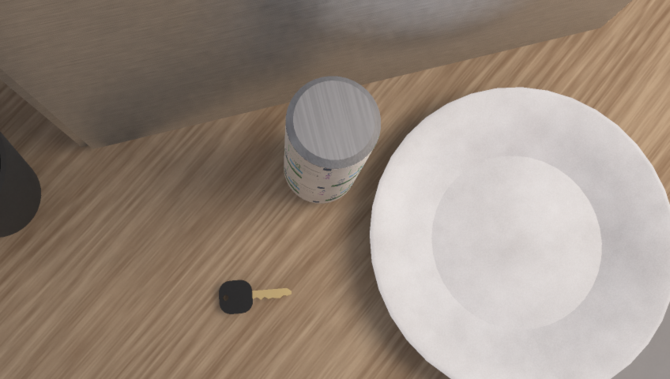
shallower of the plate at pixel (522, 239) and the can at pixel (329, 137): the can
the key at pixel (244, 296) distance to camera: 49 cm
the spot at pixel (476, 251) camera distance: 51 cm
